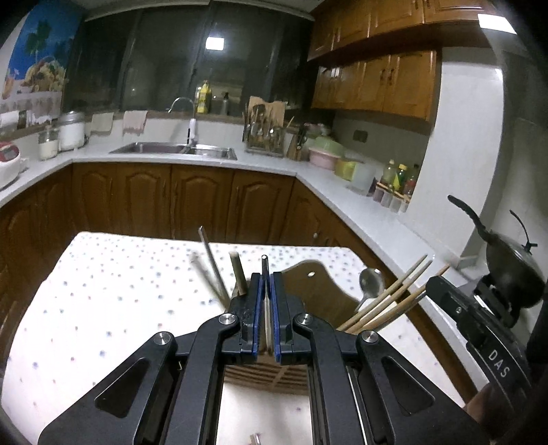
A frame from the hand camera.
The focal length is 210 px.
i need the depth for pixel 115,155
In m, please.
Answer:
0.941 m
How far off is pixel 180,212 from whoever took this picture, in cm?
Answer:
118.1 cm
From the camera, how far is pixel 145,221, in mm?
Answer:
1155 mm
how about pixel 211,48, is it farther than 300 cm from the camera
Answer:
no
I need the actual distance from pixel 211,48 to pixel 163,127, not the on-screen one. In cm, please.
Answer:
81.1 cm
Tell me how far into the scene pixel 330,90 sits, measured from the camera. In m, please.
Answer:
1.279 m
